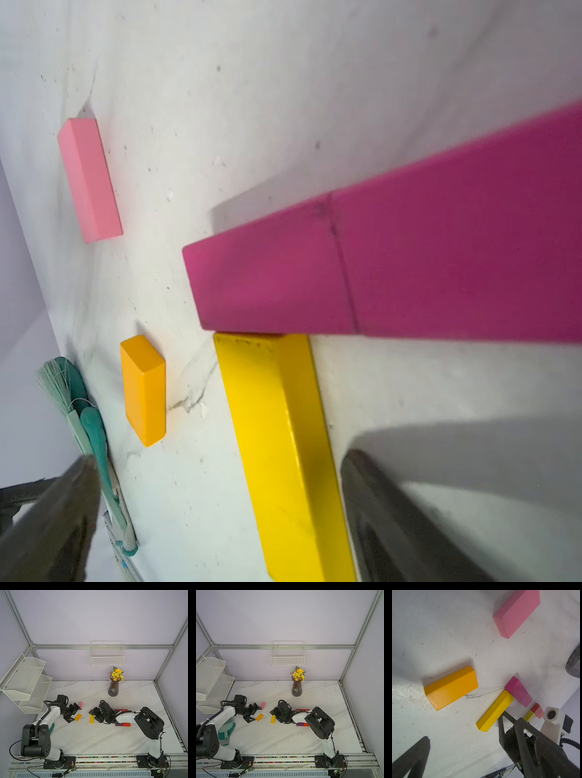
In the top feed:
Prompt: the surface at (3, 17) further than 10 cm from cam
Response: yes

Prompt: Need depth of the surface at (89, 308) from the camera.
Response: 26.0 cm

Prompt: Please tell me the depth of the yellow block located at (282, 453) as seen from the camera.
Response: 10.5 cm

